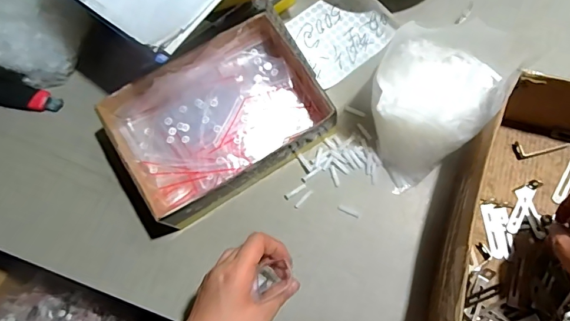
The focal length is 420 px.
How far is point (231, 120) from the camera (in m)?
0.516
